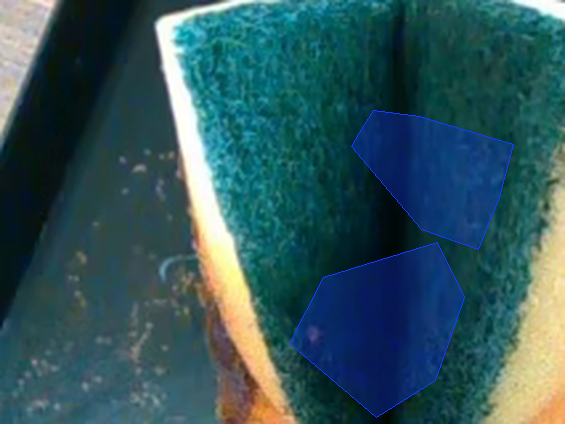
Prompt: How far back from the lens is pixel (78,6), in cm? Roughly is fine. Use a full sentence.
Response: The range from the camera to pixel (78,6) is 22 cm.

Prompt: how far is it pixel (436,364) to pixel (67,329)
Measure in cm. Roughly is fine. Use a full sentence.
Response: Measured point to point, pixel (436,364) and pixel (67,329) are 18 cm apart.

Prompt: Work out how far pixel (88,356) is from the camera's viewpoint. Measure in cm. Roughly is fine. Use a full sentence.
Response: Pixel (88,356) lies at roughly 24 cm from the camera.

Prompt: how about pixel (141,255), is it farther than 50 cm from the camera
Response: No

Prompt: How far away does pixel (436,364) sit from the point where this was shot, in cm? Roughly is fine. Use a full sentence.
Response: The depth of pixel (436,364) is 8 cm.

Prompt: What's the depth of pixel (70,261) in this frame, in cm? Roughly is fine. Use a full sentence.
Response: Pixel (70,261) is at a depth of 24 cm.

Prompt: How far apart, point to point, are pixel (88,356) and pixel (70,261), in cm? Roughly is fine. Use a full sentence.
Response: Between pixel (88,356) and pixel (70,261), the distance is 3 cm.

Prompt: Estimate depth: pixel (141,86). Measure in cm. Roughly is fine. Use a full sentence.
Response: The depth of pixel (141,86) is 24 cm.

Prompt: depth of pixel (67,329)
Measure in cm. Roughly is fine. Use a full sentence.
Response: From where the picture was taken, pixel (67,329) is about 24 cm away.

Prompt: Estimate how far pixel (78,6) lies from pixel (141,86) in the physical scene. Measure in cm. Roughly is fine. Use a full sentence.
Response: Measured in 3D, the distance from pixel (141,86) to pixel (78,6) is 3 cm.

